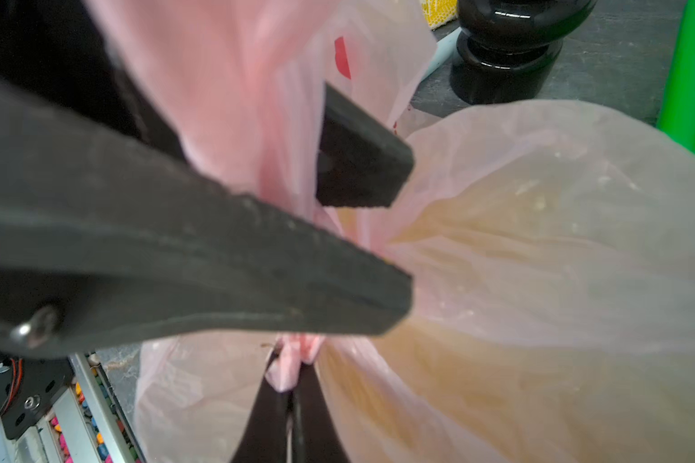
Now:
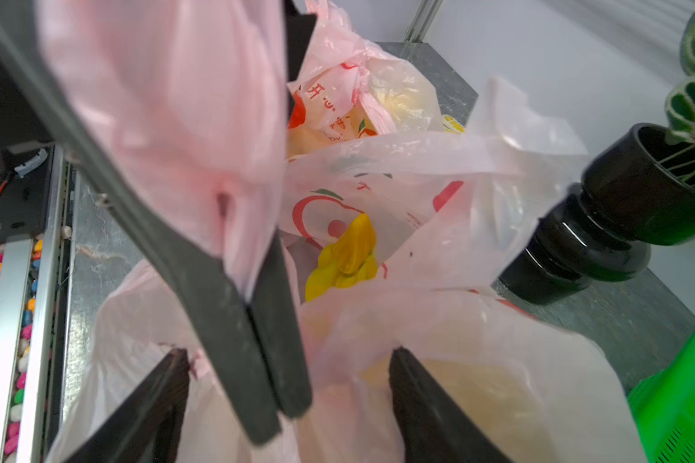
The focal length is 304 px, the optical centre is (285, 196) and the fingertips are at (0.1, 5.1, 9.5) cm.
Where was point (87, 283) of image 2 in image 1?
[129, 390]
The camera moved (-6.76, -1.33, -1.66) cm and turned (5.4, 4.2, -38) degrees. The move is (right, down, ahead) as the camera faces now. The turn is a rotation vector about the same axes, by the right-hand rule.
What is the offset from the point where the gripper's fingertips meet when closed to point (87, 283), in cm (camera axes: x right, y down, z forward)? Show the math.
Match in image 1: (129, 390)
Lens distortion: small, but non-square pixels can throw off triangulation
Estimated depth ≈ 28.2 cm
Right of the camera ≈ -18.5 cm
Down from the camera ≈ 7.6 cm
Offset = (right, down, depth) - fingertips = (-18.5, 7.6, 28.2) - (0.1, 5.1, 9.5) = (-18.6, 2.5, 18.7) cm
Would the fingertips close on that exact spot? no
